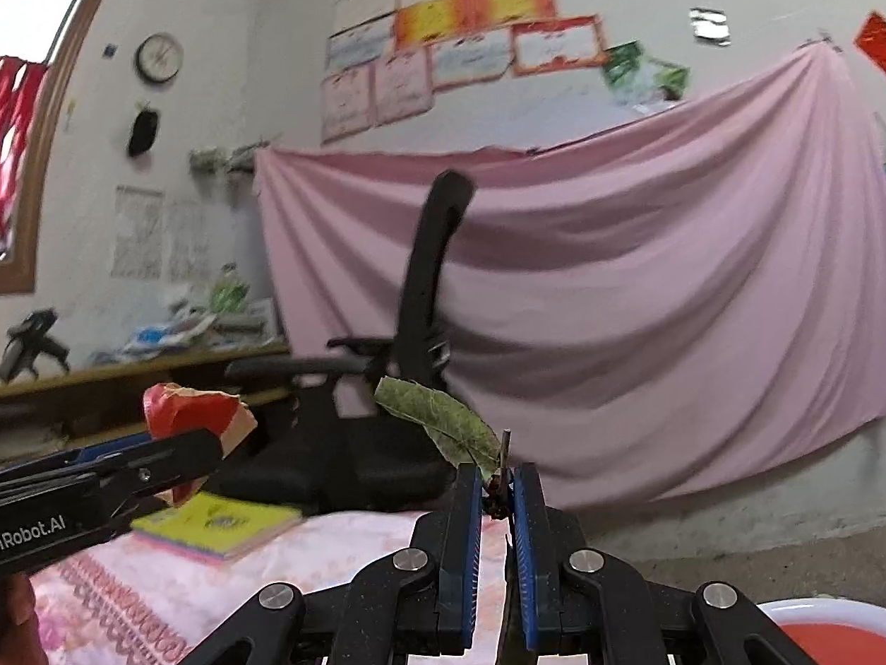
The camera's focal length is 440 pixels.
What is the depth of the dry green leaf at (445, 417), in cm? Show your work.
Real size: about 1.5 cm
Edge pixels: (429, 438), (459, 401)
Size in pixels = sqrt((459 - 429)^2 + (438 - 401)^2) = 48 px
Depth = focal length * real size / size in pixels = 440 * 1.5 / 48 = 13.8 cm
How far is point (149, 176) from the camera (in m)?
0.951
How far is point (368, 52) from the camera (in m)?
1.161
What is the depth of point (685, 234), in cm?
96.9
